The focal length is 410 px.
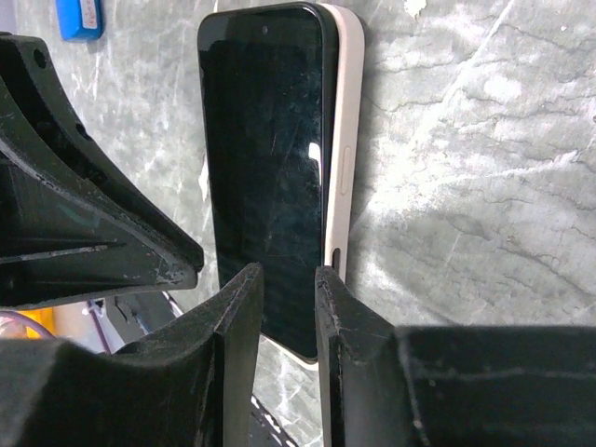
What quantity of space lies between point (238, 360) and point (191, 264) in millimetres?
92

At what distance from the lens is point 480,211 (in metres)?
0.123

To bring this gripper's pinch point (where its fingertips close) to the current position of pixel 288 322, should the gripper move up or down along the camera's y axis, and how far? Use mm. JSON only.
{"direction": "down", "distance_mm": 27}

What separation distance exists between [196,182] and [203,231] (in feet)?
0.103

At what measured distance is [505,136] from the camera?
0.372 ft

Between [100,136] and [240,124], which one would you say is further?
[100,136]

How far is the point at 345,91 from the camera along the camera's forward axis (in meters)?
0.136

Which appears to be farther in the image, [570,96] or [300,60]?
[300,60]

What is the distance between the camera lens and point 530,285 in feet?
0.382

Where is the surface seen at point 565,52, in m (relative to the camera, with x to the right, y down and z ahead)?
(0.067, -0.043, 0.099)

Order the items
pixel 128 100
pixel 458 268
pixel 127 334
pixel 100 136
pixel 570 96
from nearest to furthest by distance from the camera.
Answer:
pixel 570 96 < pixel 458 268 < pixel 128 100 < pixel 100 136 < pixel 127 334

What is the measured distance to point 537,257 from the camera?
0.113m

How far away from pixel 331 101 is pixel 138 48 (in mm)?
205

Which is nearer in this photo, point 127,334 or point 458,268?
point 458,268

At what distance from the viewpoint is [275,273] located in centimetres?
18.1

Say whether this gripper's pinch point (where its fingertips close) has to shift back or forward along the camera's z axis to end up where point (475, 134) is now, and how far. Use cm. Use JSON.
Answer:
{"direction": "back", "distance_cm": 3.0}

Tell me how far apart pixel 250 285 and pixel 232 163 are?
0.078 meters

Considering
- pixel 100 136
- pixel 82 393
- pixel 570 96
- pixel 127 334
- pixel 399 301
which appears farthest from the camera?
pixel 127 334

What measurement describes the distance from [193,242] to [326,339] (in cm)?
12.6

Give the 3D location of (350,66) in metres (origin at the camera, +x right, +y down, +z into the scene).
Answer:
(0.018, -0.053, 0.135)

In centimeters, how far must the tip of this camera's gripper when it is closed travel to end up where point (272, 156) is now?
4.7

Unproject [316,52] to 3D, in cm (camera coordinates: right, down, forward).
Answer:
(0.6, -5.7, 13.3)

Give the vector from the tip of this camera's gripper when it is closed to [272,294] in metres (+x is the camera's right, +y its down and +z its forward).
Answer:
(-0.009, 0.015, 0.038)

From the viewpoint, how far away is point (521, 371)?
3.2 cm

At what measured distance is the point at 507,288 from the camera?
0.400ft

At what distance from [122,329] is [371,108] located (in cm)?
38.6

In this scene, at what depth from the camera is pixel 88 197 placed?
0.522 feet
